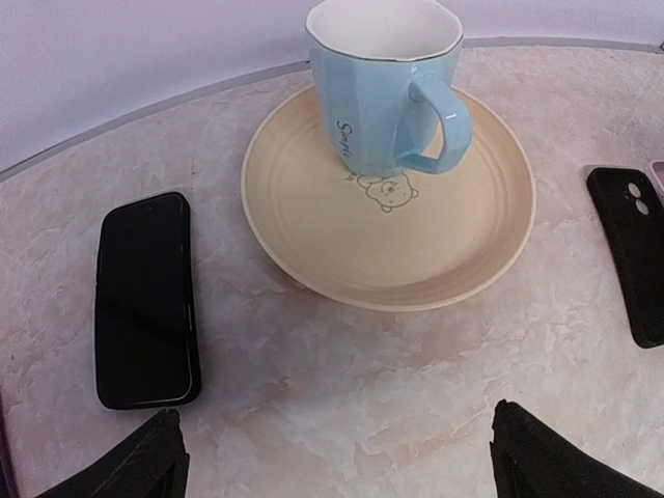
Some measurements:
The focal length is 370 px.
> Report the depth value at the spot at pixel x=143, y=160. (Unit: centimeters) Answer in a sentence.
The estimated depth of the spot at pixel x=143, y=160 from the camera is 28.6 centimetres.
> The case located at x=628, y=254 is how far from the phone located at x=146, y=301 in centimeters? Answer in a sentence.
The actual distance between the phone located at x=146, y=301 and the case located at x=628, y=254 is close to 34.8 centimetres.
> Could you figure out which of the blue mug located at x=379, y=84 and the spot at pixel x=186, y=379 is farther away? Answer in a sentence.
Out of the blue mug located at x=379, y=84 and the spot at pixel x=186, y=379, the one further from the camera is the spot at pixel x=186, y=379.
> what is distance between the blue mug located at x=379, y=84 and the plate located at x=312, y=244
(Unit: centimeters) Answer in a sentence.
The vector from the blue mug located at x=379, y=84 to the plate located at x=312, y=244 has a length of 11.1 centimetres.
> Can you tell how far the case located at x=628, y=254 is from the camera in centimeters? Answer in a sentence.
Looking through the camera, the case located at x=628, y=254 is about 21.7 centimetres away.
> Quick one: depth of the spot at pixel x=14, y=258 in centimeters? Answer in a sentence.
The camera sees the spot at pixel x=14, y=258 at a depth of 25.2 centimetres.
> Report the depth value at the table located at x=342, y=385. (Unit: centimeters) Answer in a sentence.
The camera sees the table located at x=342, y=385 at a depth of 20.2 centimetres.
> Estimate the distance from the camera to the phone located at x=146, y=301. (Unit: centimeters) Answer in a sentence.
In this image, the depth of the phone located at x=146, y=301 is roughly 21.6 centimetres.
